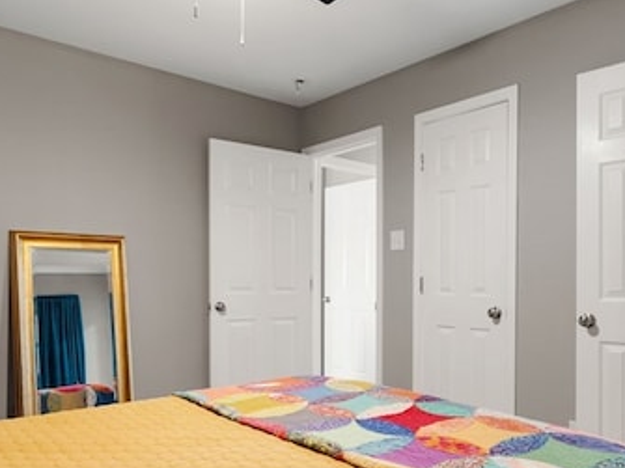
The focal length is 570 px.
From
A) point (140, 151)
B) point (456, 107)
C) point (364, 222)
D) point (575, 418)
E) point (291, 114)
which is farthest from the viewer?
point (364, 222)

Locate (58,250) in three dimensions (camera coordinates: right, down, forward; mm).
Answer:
(-1415, 116, 3553)

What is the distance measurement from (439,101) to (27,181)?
2.37 meters

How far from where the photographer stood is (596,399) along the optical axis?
2406 millimetres

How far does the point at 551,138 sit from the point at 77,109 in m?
2.71

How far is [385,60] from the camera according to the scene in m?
3.59

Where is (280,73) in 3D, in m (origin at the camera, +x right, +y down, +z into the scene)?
(-0.18, -1.04, 3.94)

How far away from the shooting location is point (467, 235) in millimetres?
3157

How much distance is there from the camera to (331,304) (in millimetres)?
6091

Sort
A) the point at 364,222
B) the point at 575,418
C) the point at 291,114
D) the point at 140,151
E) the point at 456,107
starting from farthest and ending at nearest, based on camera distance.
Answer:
the point at 364,222 > the point at 291,114 > the point at 140,151 > the point at 456,107 > the point at 575,418

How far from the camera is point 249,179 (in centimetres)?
415

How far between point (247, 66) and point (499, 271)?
2.08 metres

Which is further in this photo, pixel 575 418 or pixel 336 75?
pixel 336 75

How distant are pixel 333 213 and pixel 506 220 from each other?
3.29 metres

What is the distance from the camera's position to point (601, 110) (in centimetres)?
253

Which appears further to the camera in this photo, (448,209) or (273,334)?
(273,334)

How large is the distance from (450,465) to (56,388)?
2825 mm

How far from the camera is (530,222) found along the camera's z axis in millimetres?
2810

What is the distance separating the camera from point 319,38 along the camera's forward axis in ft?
11.0

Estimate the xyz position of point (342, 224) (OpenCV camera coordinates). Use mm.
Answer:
(342, -87, 6012)

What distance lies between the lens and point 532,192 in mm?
2819

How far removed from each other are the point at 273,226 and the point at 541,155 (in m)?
2.06

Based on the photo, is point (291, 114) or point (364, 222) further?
point (364, 222)
